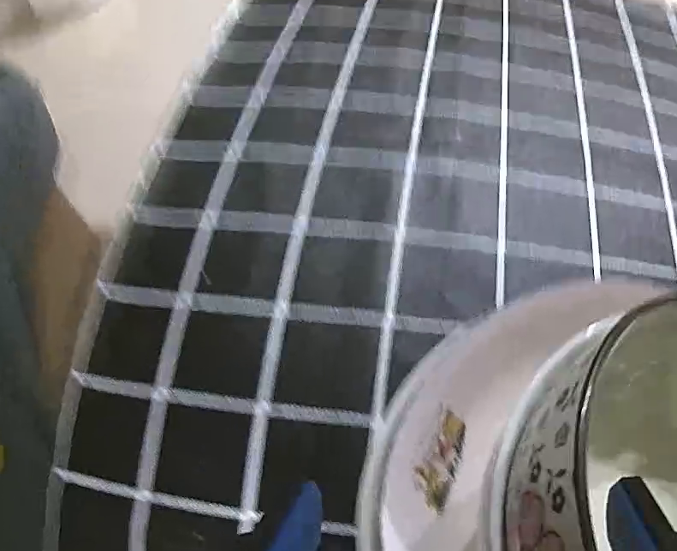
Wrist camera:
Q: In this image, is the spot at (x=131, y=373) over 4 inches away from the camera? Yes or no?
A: yes
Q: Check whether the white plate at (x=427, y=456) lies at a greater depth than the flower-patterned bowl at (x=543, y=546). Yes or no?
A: yes
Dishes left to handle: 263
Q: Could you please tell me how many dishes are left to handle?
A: 263 dishes
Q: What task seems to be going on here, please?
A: Apparently handling or stacking dishes
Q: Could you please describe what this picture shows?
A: A flower-patterned bowl or cup sits on a pale plate on a dark cloth with white grid lines, with blue gripper tips at the bottom edge.
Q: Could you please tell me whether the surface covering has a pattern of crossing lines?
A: Yes, it does.
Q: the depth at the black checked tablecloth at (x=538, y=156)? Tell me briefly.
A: About 10.6 inches.
